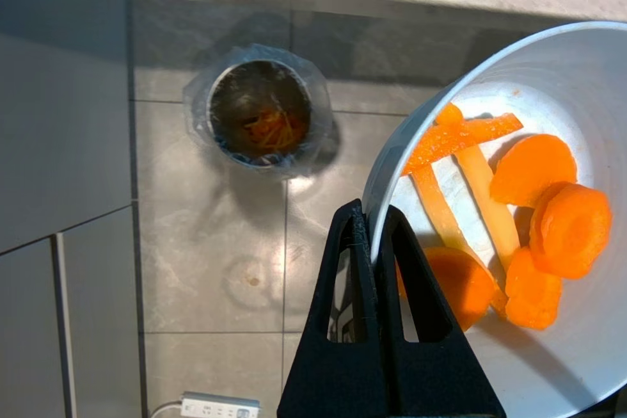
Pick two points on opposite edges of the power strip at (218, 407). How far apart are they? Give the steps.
True size ≈ 21.0 cm
Opposite edges: (181, 403), (258, 412)
Size in the image = sqrt((258 - 181)^2 + (412 - 403)^2) = 78 px
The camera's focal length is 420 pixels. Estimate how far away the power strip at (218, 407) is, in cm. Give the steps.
Depth = focal length * true size / size in the image = 420 * 21.0 / 78 = 113.1 cm
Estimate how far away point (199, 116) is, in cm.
74.9
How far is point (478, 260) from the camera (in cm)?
15.0
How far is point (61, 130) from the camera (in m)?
0.62
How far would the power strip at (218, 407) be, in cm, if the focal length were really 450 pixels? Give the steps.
Depth = focal length * true size / size in the image = 450 * 21.0 / 78 = 121.2 cm
